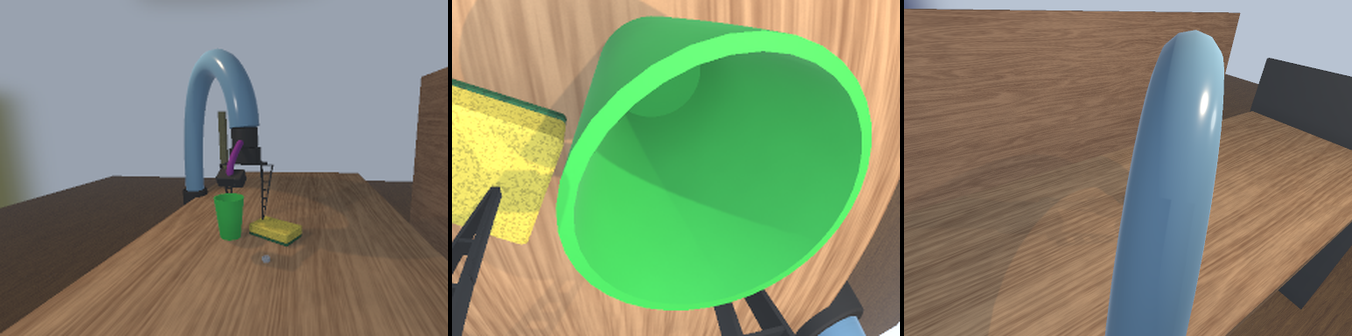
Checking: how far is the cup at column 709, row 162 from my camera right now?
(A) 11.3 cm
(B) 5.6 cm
A
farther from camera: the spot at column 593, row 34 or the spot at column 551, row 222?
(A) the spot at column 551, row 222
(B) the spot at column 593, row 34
A
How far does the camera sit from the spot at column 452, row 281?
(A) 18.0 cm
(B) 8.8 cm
A
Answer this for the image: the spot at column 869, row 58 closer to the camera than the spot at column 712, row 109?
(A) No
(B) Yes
A
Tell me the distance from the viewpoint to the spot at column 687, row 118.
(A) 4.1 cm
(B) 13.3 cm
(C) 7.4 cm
B
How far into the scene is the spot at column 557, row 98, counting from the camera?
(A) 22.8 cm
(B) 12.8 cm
B
